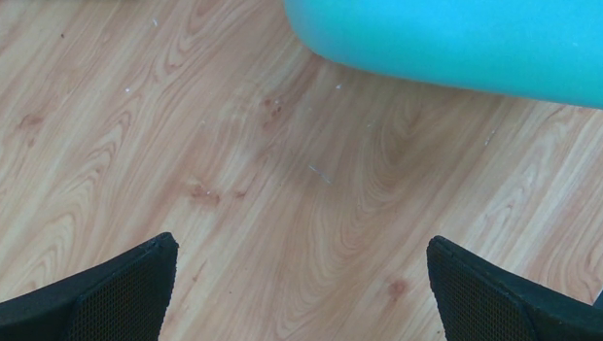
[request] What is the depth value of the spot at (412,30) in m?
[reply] 0.158 m
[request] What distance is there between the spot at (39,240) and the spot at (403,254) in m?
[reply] 0.308 m
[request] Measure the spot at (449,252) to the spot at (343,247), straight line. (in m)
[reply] 0.192 m
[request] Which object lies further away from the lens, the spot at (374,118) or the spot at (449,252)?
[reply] the spot at (374,118)
